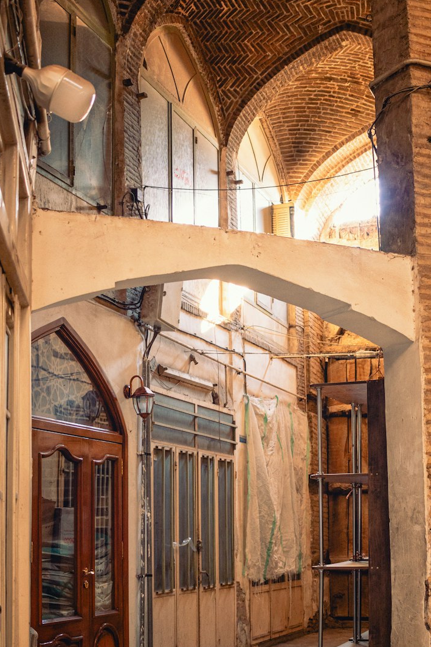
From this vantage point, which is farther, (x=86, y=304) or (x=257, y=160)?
(x=257, y=160)

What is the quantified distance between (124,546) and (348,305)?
4.04 meters

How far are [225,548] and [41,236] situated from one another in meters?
7.17

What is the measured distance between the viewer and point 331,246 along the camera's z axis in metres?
5.97

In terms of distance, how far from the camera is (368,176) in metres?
15.9

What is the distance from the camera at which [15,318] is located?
186 inches

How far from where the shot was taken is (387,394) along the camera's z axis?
20.5ft

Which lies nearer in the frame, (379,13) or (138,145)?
(379,13)

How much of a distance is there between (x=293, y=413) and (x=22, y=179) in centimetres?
996

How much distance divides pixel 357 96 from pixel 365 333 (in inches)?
343

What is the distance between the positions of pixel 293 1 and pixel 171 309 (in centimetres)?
485

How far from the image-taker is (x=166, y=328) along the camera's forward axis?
32.8ft

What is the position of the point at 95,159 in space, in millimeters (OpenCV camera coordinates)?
(-1161, -1587, 9065)

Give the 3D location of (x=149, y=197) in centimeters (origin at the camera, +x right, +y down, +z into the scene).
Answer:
(-72, -136, 1010)

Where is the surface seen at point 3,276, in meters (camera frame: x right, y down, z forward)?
(-0.97, -0.22, 4.28)

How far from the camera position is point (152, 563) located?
924cm

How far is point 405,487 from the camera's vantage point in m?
5.95

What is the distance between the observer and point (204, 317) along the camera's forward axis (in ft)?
37.4

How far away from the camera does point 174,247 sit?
18.6 ft

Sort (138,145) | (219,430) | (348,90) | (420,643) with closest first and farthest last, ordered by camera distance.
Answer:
(420,643) → (138,145) → (219,430) → (348,90)

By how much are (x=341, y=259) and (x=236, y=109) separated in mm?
7087

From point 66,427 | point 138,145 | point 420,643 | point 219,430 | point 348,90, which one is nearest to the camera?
point 420,643

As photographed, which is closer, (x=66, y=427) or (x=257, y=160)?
(x=66, y=427)
